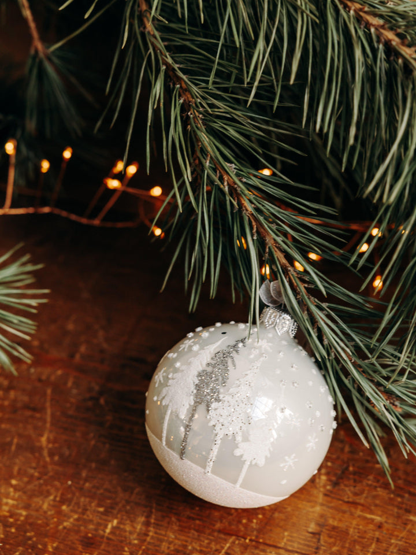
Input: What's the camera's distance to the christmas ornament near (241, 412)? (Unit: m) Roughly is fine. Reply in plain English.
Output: Relative to the camera, the christmas ornament near (241, 412) sits at a depth of 0.28m.
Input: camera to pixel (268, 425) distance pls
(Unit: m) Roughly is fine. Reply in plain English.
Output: Pixel (268, 425) lies at roughly 0.29m from the camera.
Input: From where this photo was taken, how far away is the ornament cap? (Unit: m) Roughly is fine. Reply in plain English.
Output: The ornament cap has a depth from the camera of 0.30m.
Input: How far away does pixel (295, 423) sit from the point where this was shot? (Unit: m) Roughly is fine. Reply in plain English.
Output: The z-distance from the camera to pixel (295, 423) is 0.29m.
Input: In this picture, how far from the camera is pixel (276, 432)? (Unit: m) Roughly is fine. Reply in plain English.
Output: The picture puts pixel (276, 432) at a depth of 0.29m.
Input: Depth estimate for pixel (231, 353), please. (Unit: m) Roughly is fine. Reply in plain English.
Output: Seen from the camera, pixel (231, 353) lies at a depth of 0.30m.
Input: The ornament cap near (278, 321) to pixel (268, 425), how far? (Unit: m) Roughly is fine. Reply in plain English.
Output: The actual distance between the ornament cap near (278, 321) and pixel (268, 425) is close to 0.05m.
